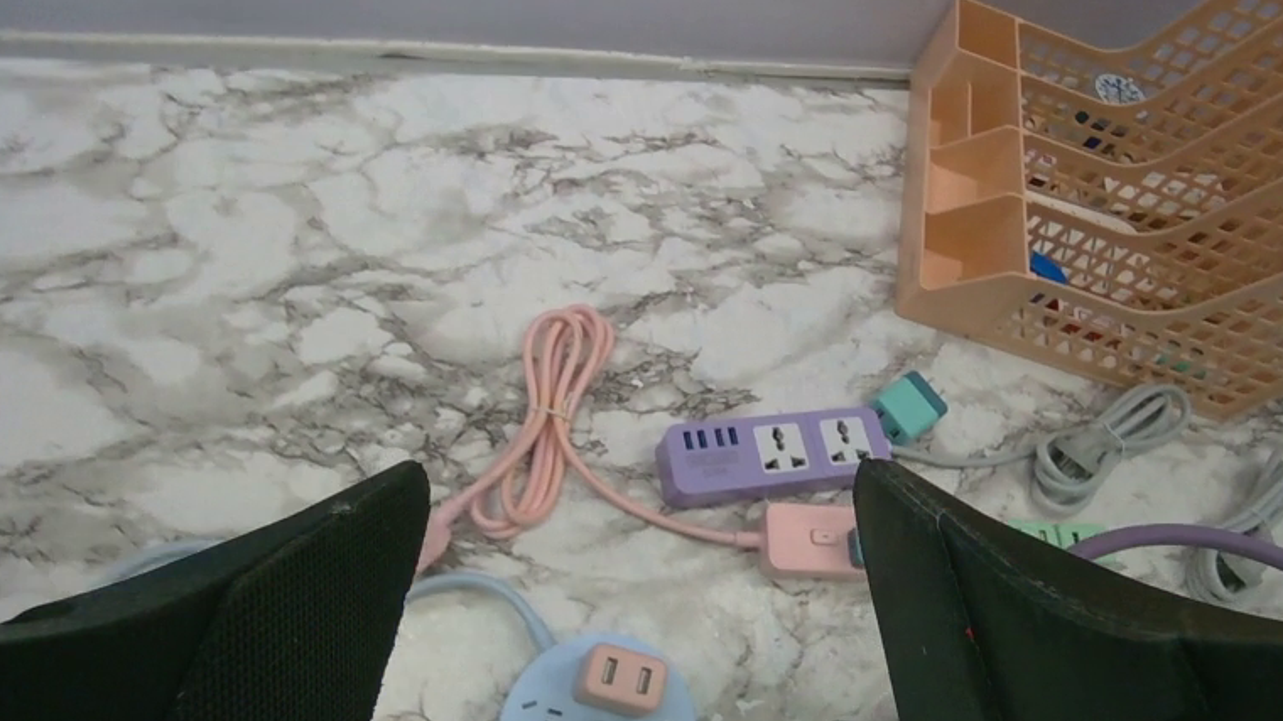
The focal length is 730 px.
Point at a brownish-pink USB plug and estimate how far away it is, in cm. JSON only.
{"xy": [623, 674], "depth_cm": 36.3}
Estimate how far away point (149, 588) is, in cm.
8.2
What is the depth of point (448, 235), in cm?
54.2
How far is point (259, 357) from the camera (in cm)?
46.7
